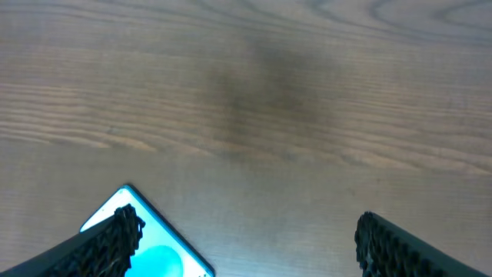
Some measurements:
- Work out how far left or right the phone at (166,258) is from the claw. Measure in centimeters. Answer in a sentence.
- The lateral shift required before the jaws line up with the phone at (166,258) is 9.3 cm to the left.
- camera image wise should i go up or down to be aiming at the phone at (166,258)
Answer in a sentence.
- In the camera picture, the jaws need to travel toward the phone at (166,258) by going down.
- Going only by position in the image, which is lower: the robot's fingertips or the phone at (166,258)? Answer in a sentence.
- In the image, the phone at (166,258) appears lower than the robot's fingertips.
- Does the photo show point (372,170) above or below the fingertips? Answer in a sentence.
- Point (372,170) appears above the fingertips in the photo.
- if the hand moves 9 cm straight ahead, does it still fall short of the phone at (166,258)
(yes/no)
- yes
